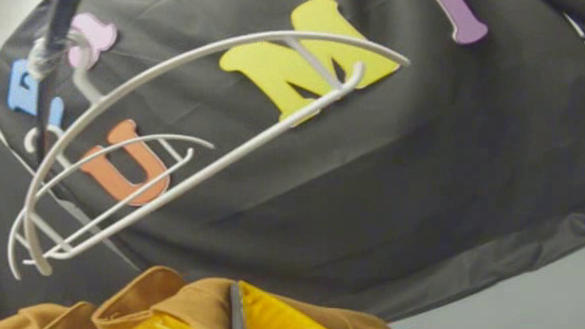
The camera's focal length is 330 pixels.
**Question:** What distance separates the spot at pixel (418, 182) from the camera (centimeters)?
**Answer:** 99.7 cm

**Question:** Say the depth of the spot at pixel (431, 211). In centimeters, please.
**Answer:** 103.6 cm

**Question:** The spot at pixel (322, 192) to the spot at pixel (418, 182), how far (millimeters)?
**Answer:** 316 mm

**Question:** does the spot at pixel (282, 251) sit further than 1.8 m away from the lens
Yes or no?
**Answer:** no

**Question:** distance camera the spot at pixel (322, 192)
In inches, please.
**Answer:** 41.7 in

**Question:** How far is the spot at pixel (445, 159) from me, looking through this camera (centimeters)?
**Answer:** 94.7 cm

